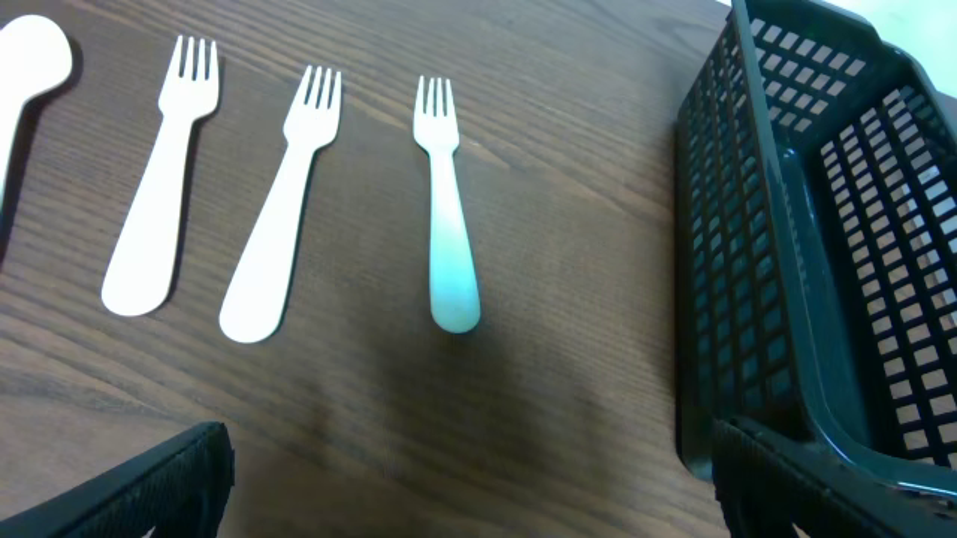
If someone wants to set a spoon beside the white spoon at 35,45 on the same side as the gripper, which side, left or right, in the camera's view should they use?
right
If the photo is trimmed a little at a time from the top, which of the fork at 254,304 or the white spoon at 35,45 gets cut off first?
the white spoon
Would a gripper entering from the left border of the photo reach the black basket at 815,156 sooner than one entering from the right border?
no
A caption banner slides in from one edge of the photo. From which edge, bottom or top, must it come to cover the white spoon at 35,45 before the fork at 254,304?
top
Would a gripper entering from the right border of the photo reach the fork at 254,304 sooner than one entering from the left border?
no
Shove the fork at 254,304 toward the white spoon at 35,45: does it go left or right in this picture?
left
